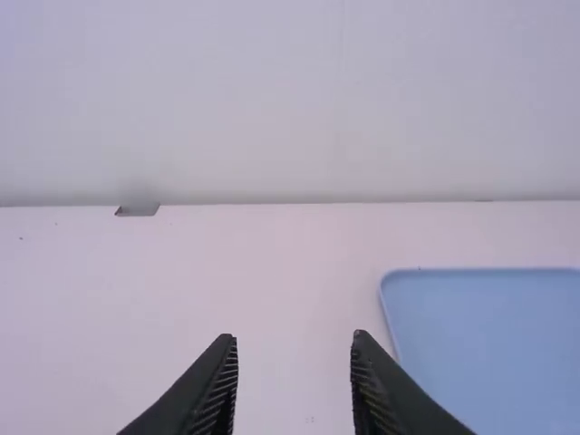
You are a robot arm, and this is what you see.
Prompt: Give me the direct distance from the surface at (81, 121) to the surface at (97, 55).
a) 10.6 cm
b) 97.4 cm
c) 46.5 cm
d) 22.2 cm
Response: a) 10.6 cm

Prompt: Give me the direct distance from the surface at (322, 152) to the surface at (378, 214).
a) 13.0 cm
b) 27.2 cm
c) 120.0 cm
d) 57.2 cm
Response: a) 13.0 cm

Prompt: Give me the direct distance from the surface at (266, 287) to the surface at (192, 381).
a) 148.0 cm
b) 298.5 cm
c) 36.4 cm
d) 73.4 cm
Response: c) 36.4 cm

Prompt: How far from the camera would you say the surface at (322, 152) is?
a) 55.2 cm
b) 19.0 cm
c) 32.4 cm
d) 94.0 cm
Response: a) 55.2 cm

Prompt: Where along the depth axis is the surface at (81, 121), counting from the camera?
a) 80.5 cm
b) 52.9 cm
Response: b) 52.9 cm

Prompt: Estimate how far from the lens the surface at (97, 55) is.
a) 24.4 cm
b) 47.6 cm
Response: b) 47.6 cm

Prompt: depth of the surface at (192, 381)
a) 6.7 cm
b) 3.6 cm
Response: a) 6.7 cm

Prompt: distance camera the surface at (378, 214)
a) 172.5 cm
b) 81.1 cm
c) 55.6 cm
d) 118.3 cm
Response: c) 55.6 cm

